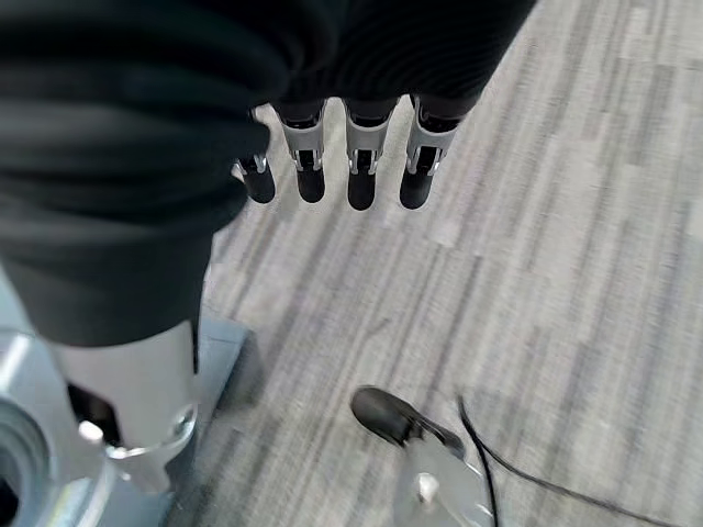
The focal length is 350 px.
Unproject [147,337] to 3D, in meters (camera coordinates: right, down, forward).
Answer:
(-0.036, 0.011, 0.066)

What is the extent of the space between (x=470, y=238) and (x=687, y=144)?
384 mm

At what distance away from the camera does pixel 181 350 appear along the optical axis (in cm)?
7.4

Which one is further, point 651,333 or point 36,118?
point 651,333

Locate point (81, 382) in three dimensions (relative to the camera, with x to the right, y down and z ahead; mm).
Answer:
(-48, 19, 65)

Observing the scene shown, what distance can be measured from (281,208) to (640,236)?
24.40 inches

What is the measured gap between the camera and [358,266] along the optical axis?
2.086 feet

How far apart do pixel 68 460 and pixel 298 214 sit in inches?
19.85

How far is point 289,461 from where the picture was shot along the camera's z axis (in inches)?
22.60

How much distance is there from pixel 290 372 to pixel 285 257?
0.218 m

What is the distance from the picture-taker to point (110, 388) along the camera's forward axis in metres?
0.067

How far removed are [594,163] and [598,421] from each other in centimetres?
42.1

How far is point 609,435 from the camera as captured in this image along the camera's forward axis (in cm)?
50.3

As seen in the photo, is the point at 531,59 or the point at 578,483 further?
the point at 531,59

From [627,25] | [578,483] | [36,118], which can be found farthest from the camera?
[627,25]

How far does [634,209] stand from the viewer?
0.568 metres

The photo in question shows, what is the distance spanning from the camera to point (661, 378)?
0.506m

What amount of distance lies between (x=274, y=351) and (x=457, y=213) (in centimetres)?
41.4

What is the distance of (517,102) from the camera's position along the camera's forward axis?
657mm

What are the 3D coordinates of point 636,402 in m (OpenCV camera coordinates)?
(0.436, 0.178, 0.506)

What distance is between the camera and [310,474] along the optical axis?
1.844 feet

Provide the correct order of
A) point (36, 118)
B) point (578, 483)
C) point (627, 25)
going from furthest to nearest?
1. point (627, 25)
2. point (578, 483)
3. point (36, 118)

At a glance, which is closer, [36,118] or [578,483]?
[36,118]
